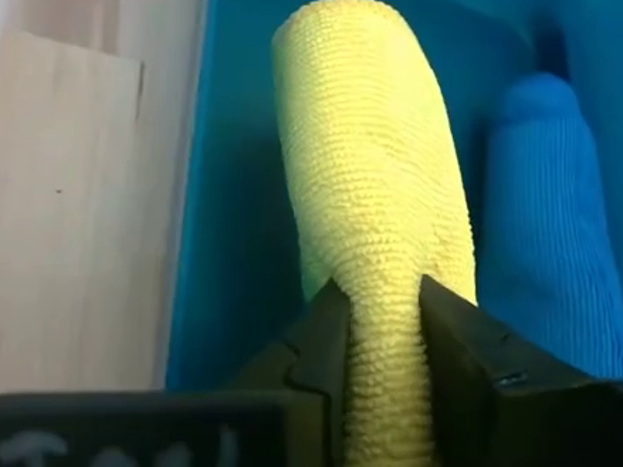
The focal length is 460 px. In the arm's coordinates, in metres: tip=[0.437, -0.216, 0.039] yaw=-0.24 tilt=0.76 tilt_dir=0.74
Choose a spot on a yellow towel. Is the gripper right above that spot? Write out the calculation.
Yellow towel: pixel (366, 142)
Where the gripper would land: (290, 302)
Gap right in the image ~ -0.009 m (measured parallel to the ground, though from here the point appears right of the landing spot)
Gap up in the image ~ 0.032 m
Image right, in the arm's axes = (cos(yaw), sin(yaw)) = (cos(-0.24), sin(-0.24)) = (0.971, -0.238)
Image up, in the arm's axes = (-sin(yaw), cos(yaw)) = (0.238, 0.971)
Move = gap right * image right + gap up * image up = -0.009 * (0.971, -0.238) + 0.032 * (0.238, 0.971) = (-0.001, 0.033) m
Target = tip + move = (0.437, -0.216) + (-0.001, 0.033) = (0.436, -0.183) m
Length of the move = sqrt((-0.001)**2 + 0.033**2) = 0.033 m
Lined up (within 0.02 m)? 0.033 >= 0.02, so no
